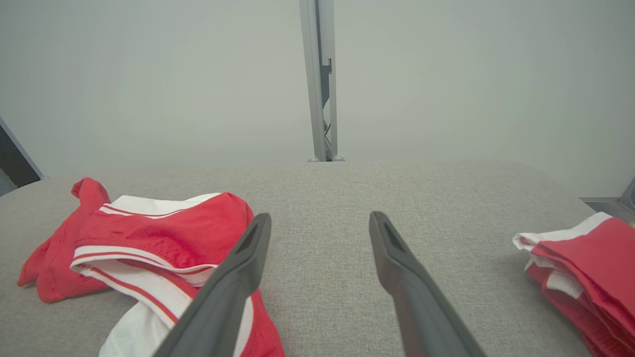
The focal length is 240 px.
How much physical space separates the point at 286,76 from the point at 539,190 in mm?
571

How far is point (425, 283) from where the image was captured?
0.071m

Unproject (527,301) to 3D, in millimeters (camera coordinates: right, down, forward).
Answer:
(173, 85, 194)

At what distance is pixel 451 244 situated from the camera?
0.249 meters

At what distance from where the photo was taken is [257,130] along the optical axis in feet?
2.320

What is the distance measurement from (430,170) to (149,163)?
82.6 centimetres

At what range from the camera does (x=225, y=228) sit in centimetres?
22.5

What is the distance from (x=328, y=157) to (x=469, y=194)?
0.488 m

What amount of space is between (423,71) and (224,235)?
615mm

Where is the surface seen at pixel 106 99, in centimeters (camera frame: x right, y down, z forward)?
(-59.3, -27.9, 67.5)

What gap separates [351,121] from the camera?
682mm

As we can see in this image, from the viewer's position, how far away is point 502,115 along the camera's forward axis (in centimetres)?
63.2

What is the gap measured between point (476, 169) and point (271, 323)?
382 mm

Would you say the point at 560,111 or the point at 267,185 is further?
the point at 560,111

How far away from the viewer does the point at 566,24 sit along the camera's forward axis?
0.505 metres

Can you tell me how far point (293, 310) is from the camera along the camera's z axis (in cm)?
20.2

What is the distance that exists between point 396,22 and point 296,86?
27.3cm

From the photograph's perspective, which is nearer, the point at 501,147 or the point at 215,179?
the point at 215,179

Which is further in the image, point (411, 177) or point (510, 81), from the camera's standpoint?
point (510, 81)

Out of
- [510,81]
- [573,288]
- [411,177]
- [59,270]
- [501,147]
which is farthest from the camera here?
[501,147]

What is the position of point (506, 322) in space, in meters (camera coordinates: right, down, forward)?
(0.147, 0.096, 0.183)

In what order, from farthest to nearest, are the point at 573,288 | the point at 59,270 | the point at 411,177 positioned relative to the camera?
the point at 411,177 → the point at 59,270 → the point at 573,288

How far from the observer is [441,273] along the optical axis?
22.1 centimetres
